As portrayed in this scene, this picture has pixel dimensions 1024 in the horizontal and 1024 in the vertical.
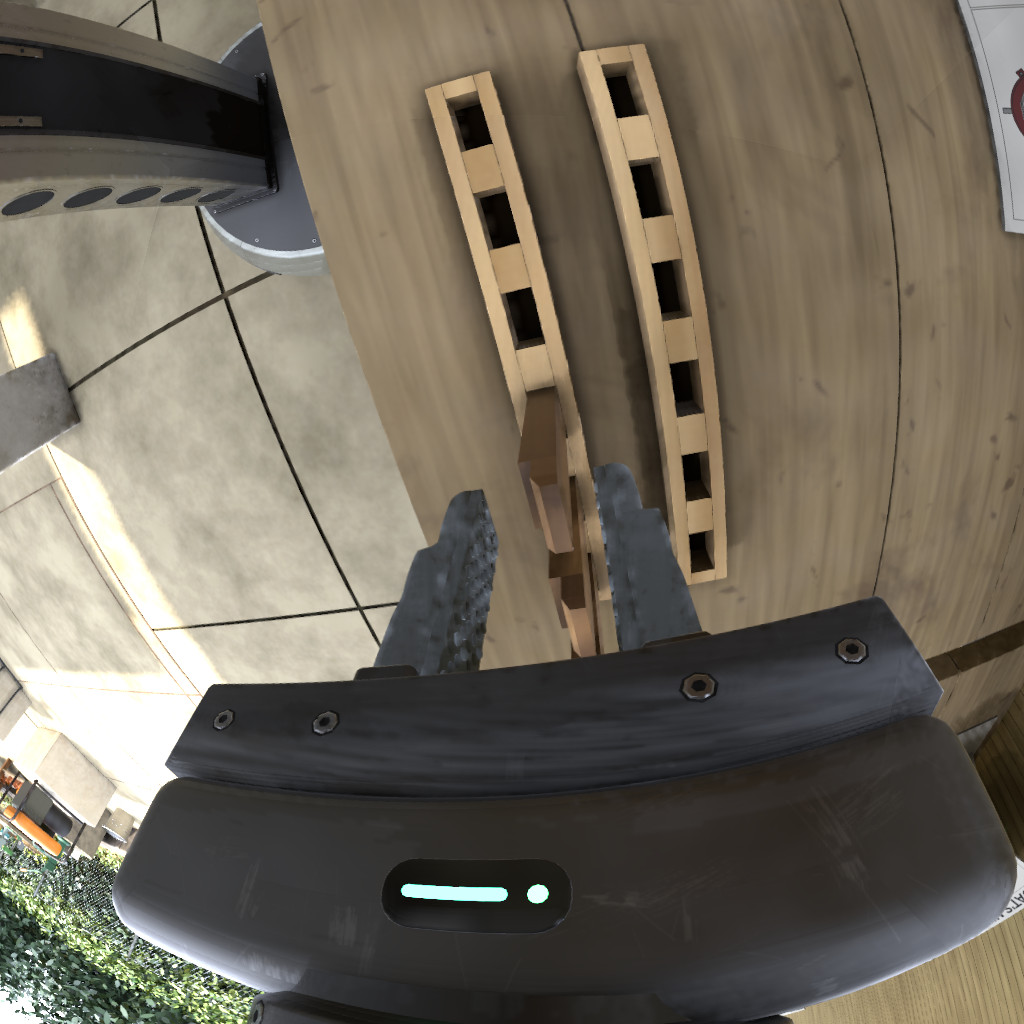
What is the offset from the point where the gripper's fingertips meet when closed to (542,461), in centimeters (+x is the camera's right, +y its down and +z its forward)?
(0.1, -1.6, 2.1)

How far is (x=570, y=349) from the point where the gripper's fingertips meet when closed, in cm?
14.3

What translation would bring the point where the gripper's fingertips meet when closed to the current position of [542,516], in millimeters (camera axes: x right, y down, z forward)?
(0, 3, 16)

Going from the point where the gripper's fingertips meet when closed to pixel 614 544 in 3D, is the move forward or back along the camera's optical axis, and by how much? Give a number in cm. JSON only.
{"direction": "back", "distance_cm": 4.4}

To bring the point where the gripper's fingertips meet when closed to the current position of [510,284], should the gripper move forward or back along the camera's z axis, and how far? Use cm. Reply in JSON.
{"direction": "forward", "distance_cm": 7.4}

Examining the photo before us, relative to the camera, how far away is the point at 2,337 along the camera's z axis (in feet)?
3.340

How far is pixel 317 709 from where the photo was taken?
0.219ft

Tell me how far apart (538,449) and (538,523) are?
28mm

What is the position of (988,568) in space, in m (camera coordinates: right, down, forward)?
(0.432, 0.051, 0.312)

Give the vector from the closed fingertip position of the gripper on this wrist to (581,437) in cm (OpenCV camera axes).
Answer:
(2.7, -3.8, 11.2)

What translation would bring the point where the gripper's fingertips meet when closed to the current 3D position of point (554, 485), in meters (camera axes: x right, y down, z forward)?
(0.004, -0.007, 0.006)

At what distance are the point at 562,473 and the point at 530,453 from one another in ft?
0.048

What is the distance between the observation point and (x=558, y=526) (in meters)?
0.166

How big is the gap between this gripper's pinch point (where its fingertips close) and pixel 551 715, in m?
0.098

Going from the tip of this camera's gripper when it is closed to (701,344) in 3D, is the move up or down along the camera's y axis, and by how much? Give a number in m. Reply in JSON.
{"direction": "up", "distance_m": 0.083}

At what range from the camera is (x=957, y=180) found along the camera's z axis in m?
0.177

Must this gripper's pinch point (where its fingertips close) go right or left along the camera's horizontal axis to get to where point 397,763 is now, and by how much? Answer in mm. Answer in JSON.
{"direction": "left", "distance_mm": 24}

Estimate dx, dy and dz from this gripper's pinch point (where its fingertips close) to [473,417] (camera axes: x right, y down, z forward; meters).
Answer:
(-0.032, -0.053, 0.135)

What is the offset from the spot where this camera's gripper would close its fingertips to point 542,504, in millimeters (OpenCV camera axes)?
(0, -1, 11)

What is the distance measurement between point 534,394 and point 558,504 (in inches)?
4.08
